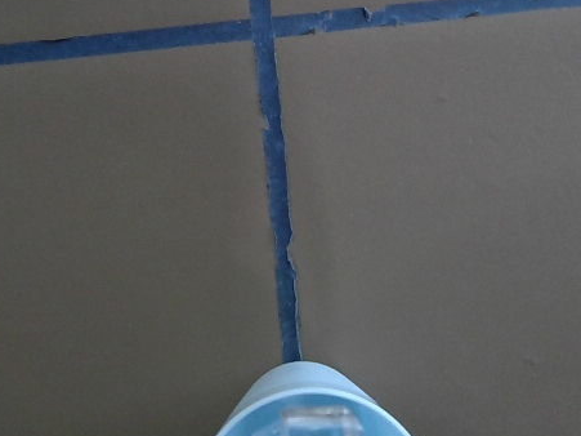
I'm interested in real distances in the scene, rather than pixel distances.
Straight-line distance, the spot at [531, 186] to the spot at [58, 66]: 22.5cm.
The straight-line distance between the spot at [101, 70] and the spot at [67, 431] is 16.6cm.
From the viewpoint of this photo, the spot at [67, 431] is 27.2cm away.
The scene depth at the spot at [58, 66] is 27.2cm.
